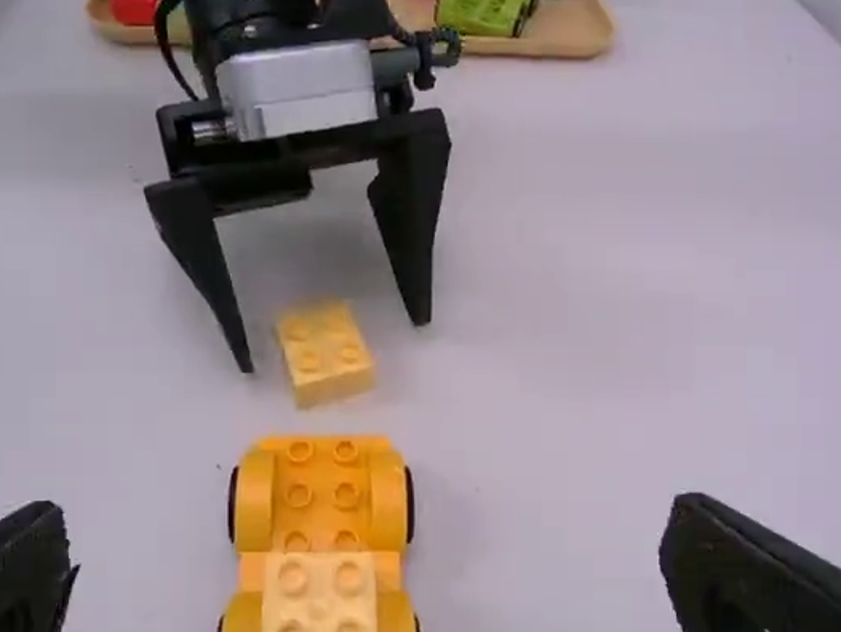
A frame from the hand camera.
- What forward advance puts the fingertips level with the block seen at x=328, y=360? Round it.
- Approximately 15 centimetres
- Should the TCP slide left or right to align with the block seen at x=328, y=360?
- Left
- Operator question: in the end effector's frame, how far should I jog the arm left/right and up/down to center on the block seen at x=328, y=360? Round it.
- Left 2 centimetres / down 6 centimetres
